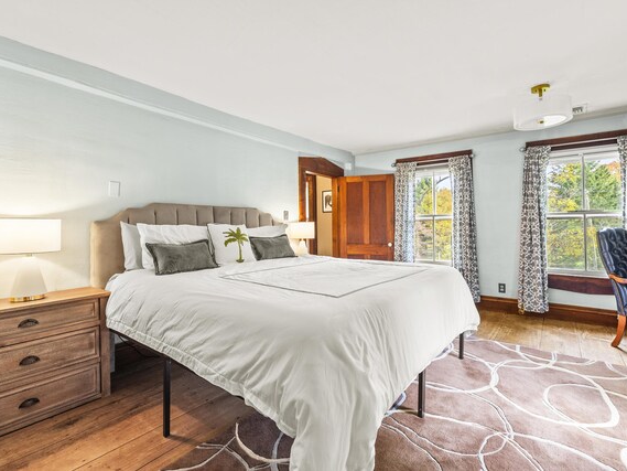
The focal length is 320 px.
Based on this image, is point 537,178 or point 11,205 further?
point 537,178

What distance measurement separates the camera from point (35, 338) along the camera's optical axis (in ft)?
6.59

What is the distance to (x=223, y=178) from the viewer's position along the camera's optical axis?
150 inches

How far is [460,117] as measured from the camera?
12.9ft

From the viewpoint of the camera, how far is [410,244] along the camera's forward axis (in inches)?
202

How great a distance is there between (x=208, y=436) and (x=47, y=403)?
43.0 inches

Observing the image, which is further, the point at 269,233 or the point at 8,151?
the point at 269,233

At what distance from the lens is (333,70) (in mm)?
2725

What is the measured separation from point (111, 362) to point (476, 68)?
3880 mm

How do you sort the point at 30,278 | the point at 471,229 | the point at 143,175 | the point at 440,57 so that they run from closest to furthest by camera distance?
the point at 30,278
the point at 440,57
the point at 143,175
the point at 471,229

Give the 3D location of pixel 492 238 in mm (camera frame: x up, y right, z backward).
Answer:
(-48, 2537, -4593)

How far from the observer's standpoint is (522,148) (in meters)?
4.31

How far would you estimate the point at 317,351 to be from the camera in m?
1.24

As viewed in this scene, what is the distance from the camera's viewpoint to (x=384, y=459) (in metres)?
1.65

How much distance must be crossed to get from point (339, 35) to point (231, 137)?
2051 mm

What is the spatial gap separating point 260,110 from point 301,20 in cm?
172

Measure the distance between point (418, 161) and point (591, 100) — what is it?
214 cm

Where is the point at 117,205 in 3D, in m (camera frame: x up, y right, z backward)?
(0.27, -1.77, -2.91)

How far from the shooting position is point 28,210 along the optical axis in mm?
2413

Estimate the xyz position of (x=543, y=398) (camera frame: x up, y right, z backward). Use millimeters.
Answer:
(-1119, 1580, -2219)

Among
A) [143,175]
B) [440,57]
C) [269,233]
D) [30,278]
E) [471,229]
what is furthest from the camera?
[471,229]

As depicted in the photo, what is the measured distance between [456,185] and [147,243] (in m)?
4.13

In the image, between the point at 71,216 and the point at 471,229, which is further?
the point at 471,229
